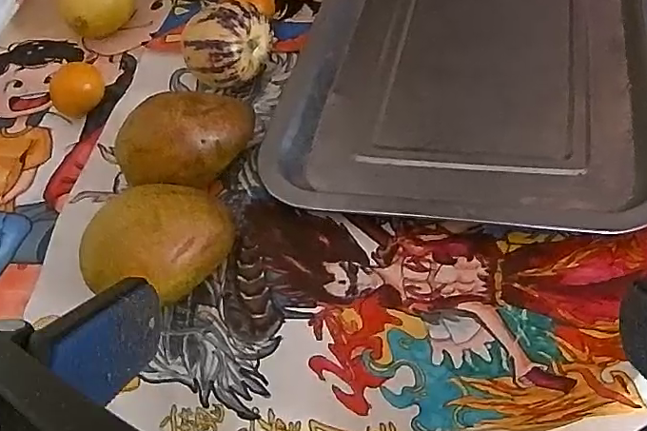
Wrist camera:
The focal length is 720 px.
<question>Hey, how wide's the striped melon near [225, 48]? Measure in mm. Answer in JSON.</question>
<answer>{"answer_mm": 51}</answer>
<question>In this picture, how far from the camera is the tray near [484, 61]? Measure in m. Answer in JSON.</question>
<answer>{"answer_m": 0.403}</answer>
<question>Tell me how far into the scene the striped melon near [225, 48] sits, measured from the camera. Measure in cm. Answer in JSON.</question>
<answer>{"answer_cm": 38.1}</answer>
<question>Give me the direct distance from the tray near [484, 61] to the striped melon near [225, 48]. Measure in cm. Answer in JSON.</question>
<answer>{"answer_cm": 14.5}</answer>
